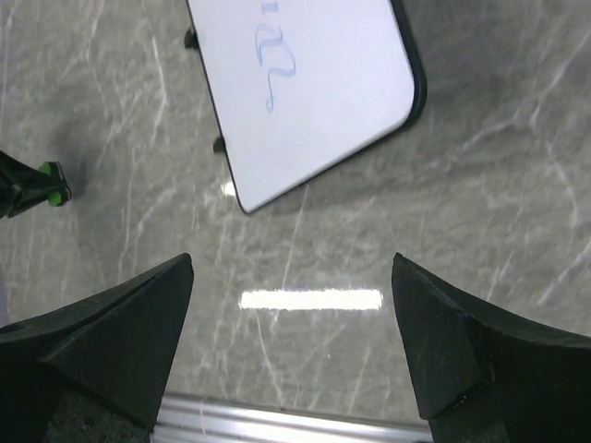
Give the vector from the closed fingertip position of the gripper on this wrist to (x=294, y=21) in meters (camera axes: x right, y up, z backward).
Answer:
(-0.001, 0.173, -0.132)

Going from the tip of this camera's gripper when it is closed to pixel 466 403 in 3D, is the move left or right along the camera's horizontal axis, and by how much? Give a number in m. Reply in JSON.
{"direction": "right", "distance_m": 0.042}

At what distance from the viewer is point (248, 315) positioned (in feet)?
1.630

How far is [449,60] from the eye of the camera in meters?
0.377

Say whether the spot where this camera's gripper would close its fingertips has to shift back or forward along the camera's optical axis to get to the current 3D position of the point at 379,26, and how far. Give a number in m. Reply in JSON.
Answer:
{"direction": "forward", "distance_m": 0.062}

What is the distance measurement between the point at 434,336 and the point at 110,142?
0.609 m

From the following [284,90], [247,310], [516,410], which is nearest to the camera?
[516,410]

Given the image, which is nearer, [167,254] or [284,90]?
[284,90]

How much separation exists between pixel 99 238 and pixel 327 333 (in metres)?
0.415

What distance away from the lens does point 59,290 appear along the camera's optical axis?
25.69 inches

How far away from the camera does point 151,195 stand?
0.549 m

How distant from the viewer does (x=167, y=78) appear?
523 mm

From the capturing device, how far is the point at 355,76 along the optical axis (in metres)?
0.236

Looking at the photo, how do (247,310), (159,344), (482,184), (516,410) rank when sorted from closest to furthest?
1. (516,410)
2. (159,344)
3. (482,184)
4. (247,310)

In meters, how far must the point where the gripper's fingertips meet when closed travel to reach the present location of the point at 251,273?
0.351

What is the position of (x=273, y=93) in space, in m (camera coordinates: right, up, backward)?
(-0.026, 0.115, -0.329)

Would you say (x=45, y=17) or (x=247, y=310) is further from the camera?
(x=45, y=17)

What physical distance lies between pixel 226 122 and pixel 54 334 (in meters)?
0.393

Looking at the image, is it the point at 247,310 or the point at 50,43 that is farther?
the point at 50,43

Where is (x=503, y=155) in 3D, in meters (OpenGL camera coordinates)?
(0.203, 0.065, -0.364)

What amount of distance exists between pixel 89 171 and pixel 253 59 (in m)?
0.404

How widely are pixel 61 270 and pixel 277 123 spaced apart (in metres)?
0.548

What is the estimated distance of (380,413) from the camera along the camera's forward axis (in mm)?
433

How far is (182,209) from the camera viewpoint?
1.735ft

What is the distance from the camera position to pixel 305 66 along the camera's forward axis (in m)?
0.281

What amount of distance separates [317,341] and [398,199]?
0.205 metres

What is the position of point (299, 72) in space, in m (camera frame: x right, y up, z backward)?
(-0.002, 0.117, -0.288)
